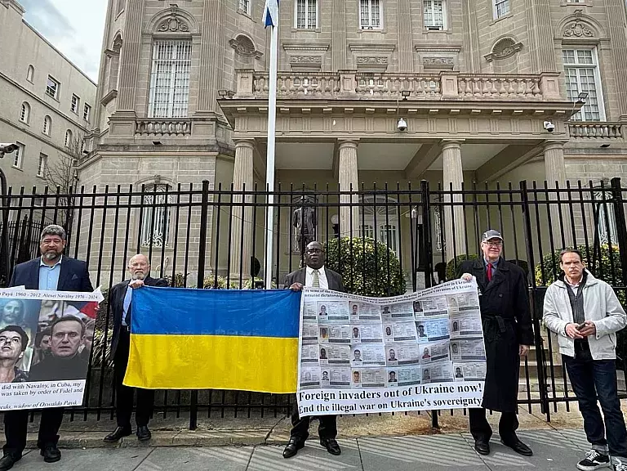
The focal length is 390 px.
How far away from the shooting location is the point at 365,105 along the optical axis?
518 inches

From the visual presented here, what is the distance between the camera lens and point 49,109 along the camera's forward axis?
32.6m

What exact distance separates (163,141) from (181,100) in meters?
2.80

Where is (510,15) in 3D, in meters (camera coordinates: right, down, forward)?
(9.71, -10.80, 18.68)

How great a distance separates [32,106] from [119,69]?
17.3 m

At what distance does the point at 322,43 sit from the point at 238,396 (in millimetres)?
19456

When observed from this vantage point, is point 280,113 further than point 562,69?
No

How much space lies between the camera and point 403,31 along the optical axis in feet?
64.8

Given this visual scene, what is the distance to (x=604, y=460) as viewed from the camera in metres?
3.52

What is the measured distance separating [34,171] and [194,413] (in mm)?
32570

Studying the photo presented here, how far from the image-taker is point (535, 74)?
13.5 meters

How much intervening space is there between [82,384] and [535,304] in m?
4.92

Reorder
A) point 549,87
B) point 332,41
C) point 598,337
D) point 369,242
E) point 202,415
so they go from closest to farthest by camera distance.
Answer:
point 598,337
point 202,415
point 369,242
point 549,87
point 332,41

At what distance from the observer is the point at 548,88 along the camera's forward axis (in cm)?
1319

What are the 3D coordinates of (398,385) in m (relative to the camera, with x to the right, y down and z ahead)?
(0.91, 1.59, 4.09)

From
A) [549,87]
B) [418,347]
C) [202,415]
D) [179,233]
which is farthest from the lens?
[179,233]

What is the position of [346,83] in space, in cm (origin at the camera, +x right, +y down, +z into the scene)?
(118, -530, 1357)

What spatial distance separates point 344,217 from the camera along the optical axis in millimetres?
12430

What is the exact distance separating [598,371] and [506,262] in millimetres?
1270

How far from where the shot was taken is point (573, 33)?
1847 centimetres

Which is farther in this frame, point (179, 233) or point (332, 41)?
point (332, 41)

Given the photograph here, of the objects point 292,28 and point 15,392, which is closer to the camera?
point 15,392

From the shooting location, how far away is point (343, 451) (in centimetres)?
399
